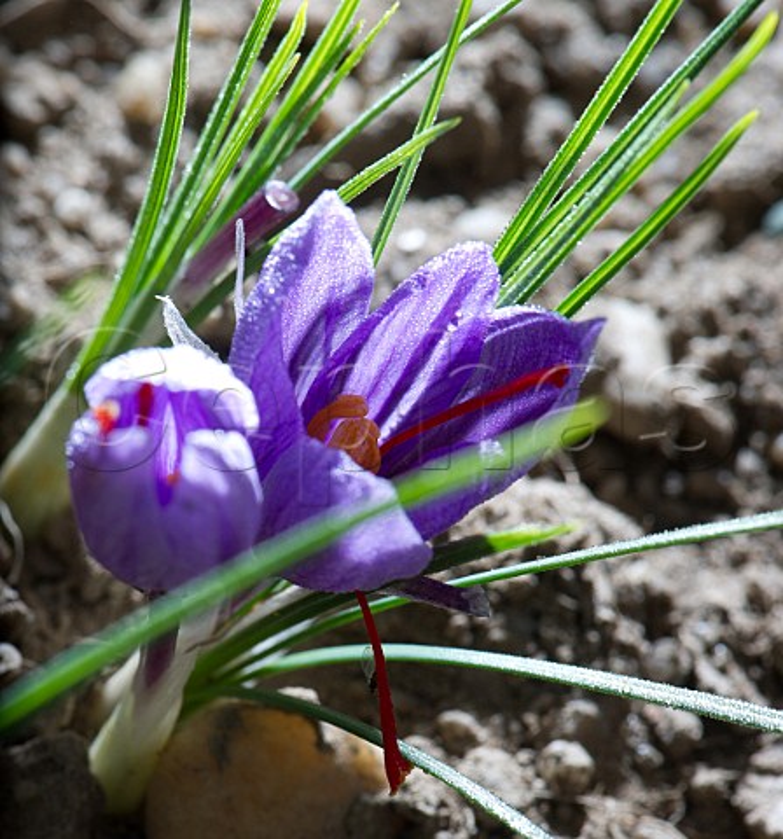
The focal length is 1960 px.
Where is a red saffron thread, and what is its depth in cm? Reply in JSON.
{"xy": [385, 705], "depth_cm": 22.2}
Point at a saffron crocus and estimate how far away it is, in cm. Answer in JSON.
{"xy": [388, 402], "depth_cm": 23.3}
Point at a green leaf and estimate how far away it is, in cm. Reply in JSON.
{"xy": [654, 221], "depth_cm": 24.0}
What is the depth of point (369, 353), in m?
0.232
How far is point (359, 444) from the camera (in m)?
0.225
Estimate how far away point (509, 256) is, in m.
0.247
